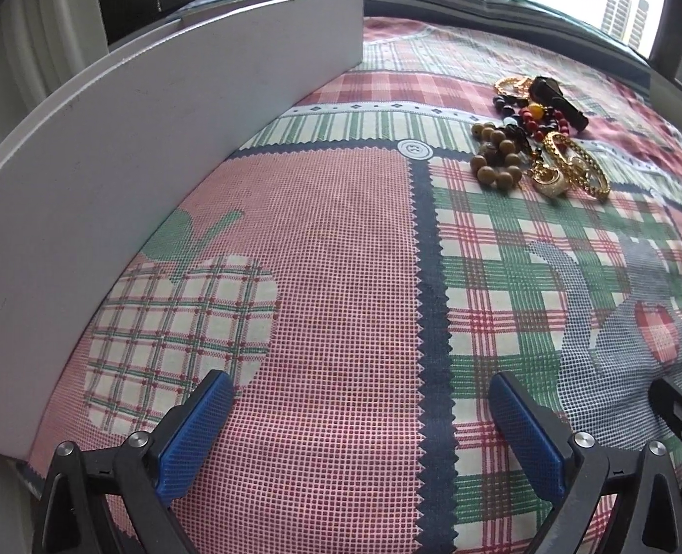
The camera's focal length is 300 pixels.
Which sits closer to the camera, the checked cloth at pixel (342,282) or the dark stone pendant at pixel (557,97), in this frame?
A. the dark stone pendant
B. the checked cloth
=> B. the checked cloth
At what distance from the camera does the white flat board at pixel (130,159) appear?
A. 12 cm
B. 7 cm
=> A. 12 cm
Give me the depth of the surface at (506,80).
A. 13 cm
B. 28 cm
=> B. 28 cm
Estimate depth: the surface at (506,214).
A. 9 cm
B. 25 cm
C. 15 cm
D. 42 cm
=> C. 15 cm
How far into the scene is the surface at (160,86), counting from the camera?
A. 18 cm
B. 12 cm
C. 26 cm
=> B. 12 cm
